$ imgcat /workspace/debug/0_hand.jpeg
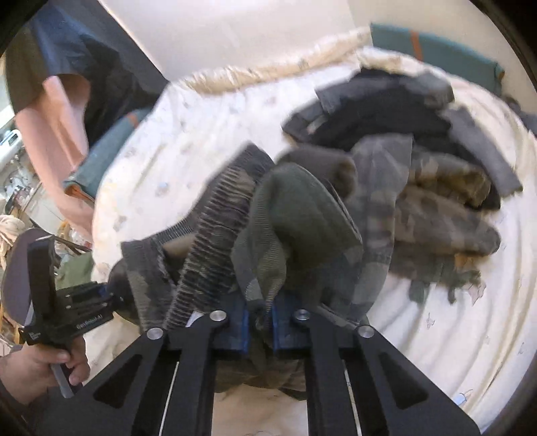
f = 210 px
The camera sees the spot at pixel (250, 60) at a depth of 1166 millimetres.
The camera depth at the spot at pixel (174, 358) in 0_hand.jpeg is 62 millimetres.
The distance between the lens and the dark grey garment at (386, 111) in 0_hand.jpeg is 258 millimetres.
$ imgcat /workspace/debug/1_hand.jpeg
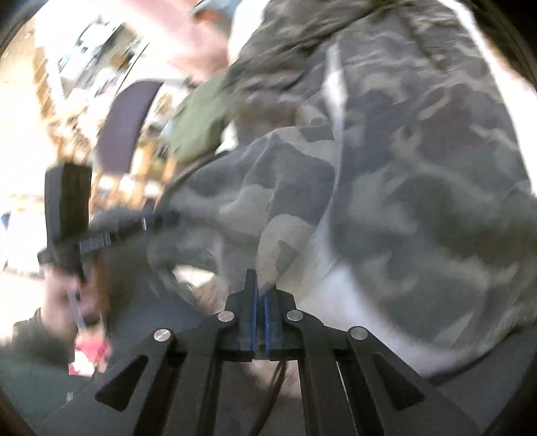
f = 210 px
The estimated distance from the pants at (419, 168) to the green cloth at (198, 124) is 484 millimetres.
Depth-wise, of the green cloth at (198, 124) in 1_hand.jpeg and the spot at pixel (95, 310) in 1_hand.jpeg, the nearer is the spot at pixel (95, 310) in 1_hand.jpeg.
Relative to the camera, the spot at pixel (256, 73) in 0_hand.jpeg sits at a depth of 776 millimetres.
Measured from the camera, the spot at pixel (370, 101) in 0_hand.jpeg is 288 millimetres away.
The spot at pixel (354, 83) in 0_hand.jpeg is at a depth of 380 millimetres.
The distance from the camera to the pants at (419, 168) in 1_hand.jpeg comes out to 160 millimetres.
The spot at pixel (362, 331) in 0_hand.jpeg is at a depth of 64 millimetres.
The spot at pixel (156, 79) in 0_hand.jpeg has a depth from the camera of 909 millimetres.
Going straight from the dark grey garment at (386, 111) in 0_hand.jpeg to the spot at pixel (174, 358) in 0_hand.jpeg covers 392 millimetres.
